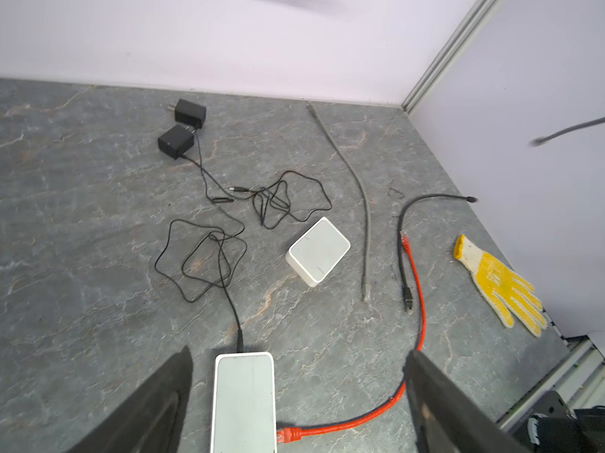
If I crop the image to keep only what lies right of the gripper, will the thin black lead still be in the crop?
No
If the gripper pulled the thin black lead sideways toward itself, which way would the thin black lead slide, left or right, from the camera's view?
Right
